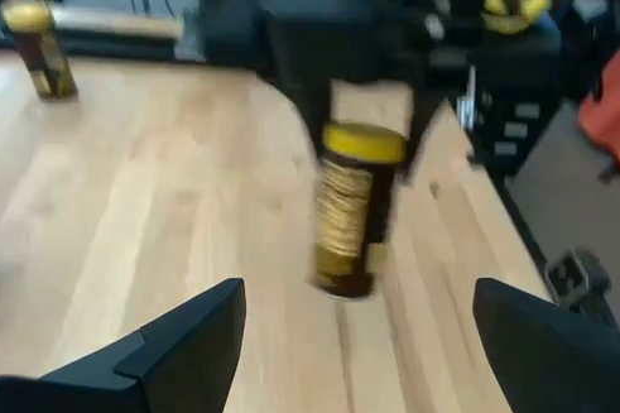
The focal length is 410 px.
the yellow-lidded spice jar at <363, 157> grasp width (centimetres):
4.7
the yellow-lidded spice jar at <363, 157> camera distance (centimetres):
24.4
